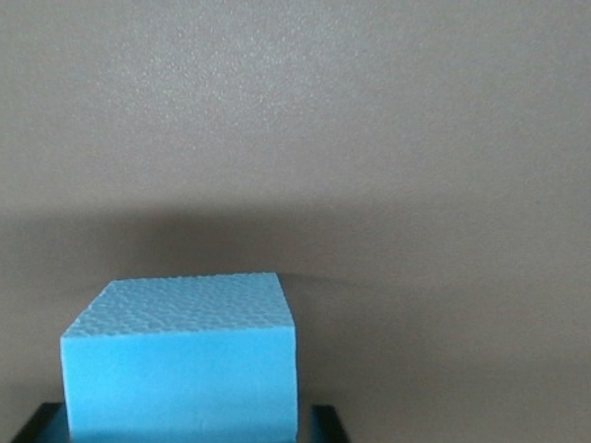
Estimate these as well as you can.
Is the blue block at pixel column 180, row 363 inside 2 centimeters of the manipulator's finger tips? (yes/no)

No

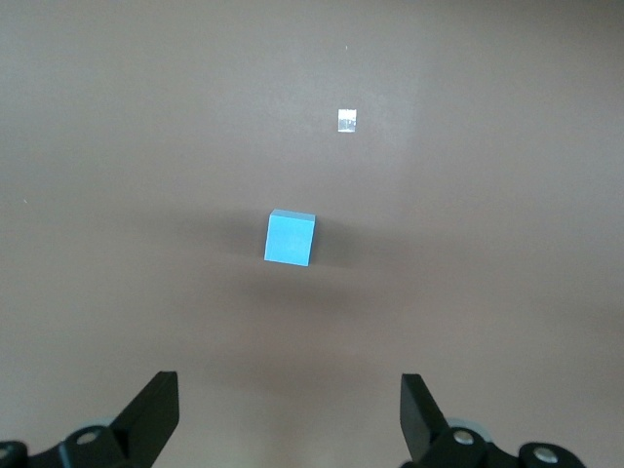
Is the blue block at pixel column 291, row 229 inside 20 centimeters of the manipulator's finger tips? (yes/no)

No

